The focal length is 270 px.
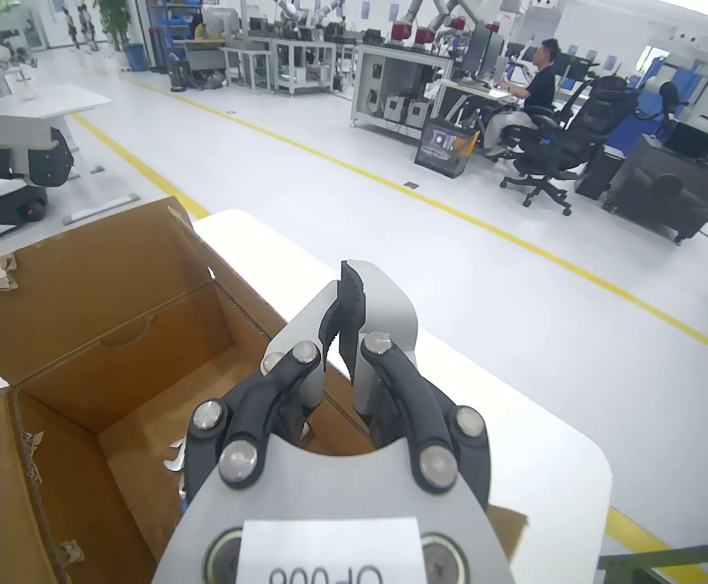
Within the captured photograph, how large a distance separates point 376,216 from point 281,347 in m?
1.891

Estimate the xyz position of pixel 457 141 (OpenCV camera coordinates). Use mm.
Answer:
(1076, -1354, 2368)

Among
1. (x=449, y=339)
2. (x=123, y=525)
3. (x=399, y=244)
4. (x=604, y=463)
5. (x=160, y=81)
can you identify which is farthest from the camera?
(x=160, y=81)

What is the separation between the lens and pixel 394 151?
276.7cm

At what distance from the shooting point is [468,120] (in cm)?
255.8

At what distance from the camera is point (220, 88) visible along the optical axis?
13.399ft

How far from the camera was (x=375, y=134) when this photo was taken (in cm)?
311.2

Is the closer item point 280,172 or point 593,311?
point 593,311

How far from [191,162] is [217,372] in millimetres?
2441

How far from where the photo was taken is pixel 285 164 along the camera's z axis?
235.2cm

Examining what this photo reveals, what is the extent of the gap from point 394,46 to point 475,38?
882 mm

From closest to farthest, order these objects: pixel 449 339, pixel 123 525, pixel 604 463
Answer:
pixel 123 525
pixel 604 463
pixel 449 339

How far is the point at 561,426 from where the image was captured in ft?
1.311

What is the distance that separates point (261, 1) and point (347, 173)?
4230mm

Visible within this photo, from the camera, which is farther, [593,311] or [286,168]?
[286,168]

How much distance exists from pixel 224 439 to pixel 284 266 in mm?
552

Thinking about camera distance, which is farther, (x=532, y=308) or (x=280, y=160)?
(x=280, y=160)

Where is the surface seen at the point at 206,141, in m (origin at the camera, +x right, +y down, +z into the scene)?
(-1.337, -1.448, 2.565)

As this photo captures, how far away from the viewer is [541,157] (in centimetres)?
220.9

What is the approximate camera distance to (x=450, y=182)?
239.9 centimetres

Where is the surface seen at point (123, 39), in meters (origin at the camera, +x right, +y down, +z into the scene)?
(-3.808, -4.388, 4.162)

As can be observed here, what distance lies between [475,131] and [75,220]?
309.5cm

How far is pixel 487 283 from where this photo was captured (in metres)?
1.523
